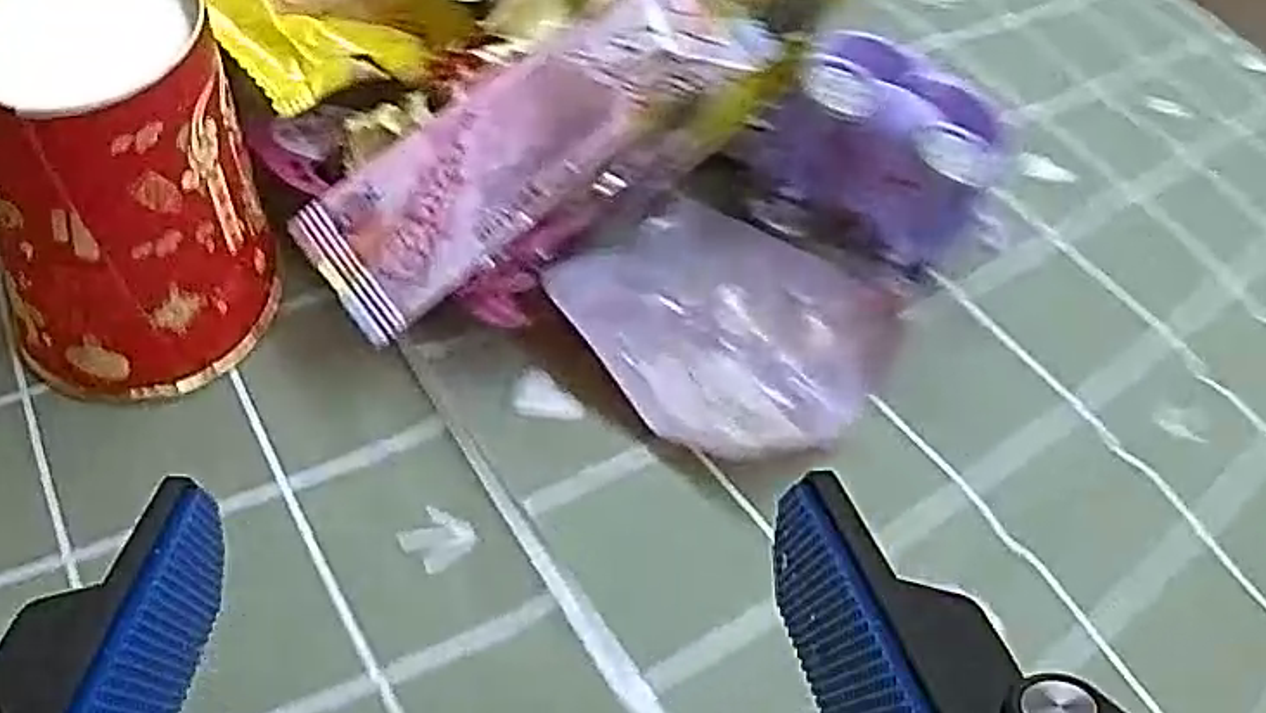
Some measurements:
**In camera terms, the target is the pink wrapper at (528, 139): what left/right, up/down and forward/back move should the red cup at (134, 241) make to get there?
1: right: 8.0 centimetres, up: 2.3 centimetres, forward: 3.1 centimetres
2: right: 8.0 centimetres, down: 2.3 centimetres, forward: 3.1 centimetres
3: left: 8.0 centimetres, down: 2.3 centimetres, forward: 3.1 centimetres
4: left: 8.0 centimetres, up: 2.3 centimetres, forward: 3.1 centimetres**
1

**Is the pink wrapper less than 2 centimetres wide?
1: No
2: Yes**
1

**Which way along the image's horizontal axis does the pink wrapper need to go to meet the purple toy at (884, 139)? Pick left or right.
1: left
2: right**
2

